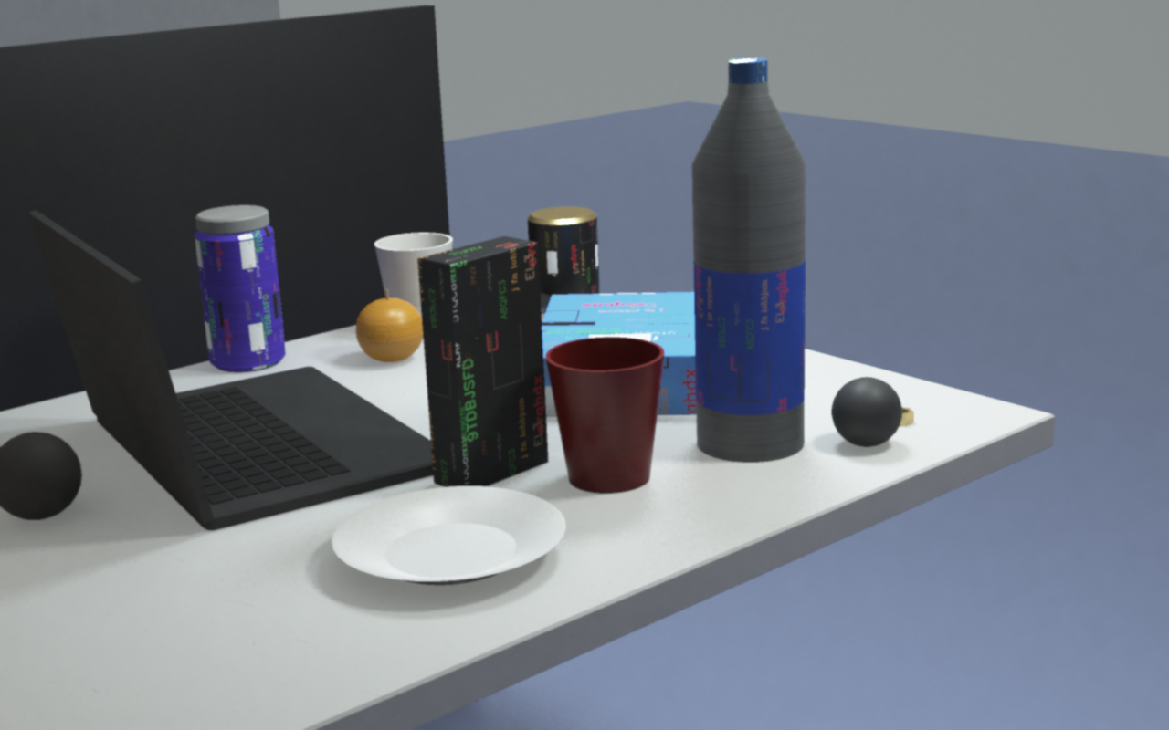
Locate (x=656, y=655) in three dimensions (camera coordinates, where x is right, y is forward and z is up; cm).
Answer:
(10.4, 224.0, -42.3)

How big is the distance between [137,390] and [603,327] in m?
0.436

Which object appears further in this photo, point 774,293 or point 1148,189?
point 1148,189

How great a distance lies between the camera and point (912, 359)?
11.595 ft

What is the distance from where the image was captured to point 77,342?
1.320m

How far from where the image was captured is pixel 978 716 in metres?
2.045

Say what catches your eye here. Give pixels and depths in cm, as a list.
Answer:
- can (566, 249): 160.6 cm

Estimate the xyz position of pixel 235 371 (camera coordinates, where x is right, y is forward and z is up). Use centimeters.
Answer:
(-34.1, 150.4, -0.7)

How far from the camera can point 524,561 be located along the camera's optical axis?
101.8 centimetres

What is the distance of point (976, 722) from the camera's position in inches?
80.02

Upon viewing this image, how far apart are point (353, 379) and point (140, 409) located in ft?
1.028

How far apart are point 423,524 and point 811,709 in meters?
1.108

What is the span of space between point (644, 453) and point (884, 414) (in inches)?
7.80

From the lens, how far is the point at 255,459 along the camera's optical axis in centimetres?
123.6

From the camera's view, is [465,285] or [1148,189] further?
[1148,189]

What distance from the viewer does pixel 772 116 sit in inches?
45.92

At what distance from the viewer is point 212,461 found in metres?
1.236
